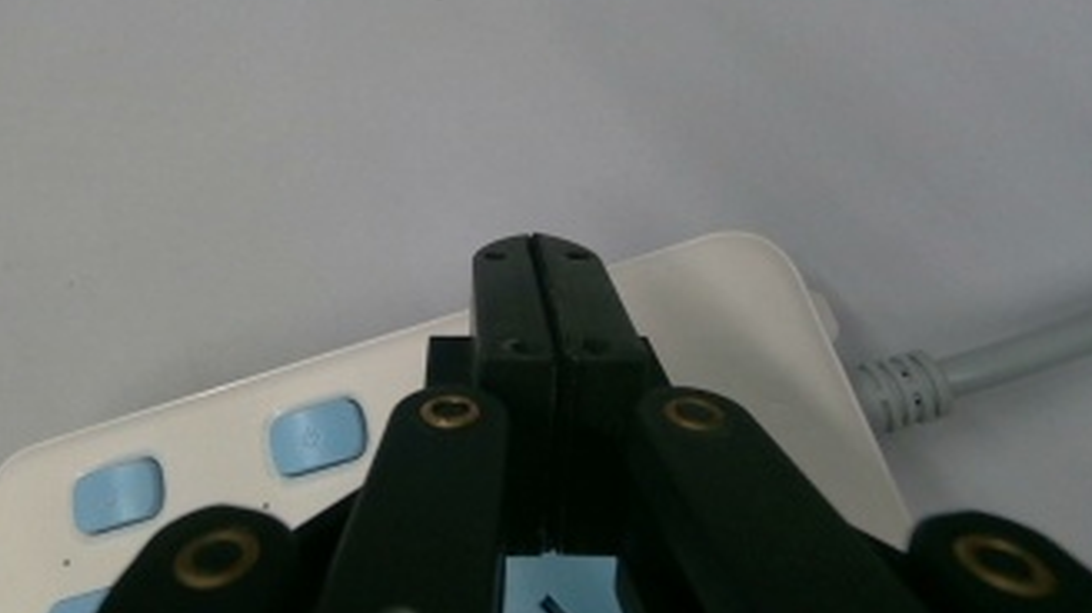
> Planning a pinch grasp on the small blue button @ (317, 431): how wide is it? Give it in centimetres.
1.0 cm
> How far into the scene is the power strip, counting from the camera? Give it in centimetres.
13.7 cm
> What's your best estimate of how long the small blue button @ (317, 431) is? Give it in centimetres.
1.9 cm
